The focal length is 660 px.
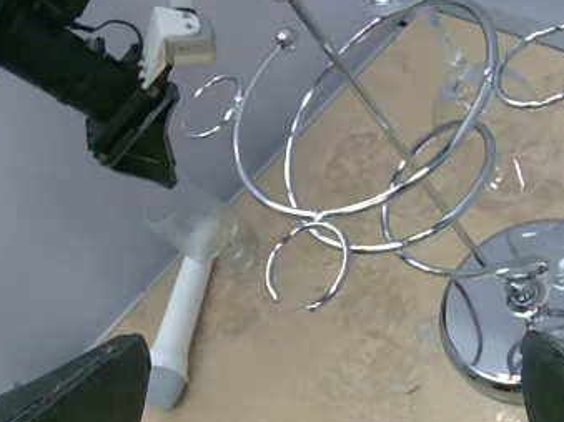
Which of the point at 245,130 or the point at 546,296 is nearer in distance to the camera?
the point at 546,296

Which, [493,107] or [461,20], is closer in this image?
[493,107]

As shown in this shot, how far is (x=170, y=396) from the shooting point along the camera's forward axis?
63.2cm

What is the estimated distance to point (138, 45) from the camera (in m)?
0.616

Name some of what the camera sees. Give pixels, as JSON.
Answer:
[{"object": "wine glass rack", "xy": [548, 298]}]

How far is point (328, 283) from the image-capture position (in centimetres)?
61.9

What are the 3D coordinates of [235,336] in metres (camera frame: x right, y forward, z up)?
(-0.046, 0.656, -0.126)

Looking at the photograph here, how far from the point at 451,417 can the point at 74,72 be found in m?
0.408

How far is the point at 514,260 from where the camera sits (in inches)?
18.62

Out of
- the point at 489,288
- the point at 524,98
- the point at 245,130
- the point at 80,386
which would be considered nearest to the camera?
the point at 80,386

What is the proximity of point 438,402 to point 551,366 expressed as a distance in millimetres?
379

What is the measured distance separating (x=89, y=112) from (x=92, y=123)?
0.090ft

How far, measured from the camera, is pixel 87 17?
2.336 feet

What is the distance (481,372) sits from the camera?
0.448 m

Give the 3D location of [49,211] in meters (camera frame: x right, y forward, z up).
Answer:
(-0.265, 0.774, -0.002)

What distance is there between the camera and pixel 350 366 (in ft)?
1.787

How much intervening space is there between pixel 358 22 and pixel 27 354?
59.1 centimetres

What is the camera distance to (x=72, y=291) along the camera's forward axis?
82.8 cm
